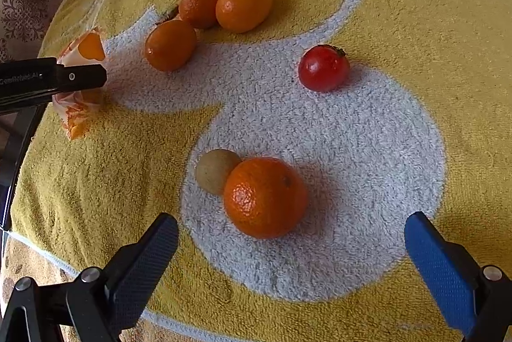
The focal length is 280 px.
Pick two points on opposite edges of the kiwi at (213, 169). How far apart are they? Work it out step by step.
True size ~ 2.6 cm
Edge pixels: (202, 189), (226, 149)
Size in the image = sqrt((226 - 202)**2 + (189 - 149)**2) = 47 px
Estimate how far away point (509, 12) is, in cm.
16.2
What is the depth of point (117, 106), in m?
0.204
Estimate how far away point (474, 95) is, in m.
0.146
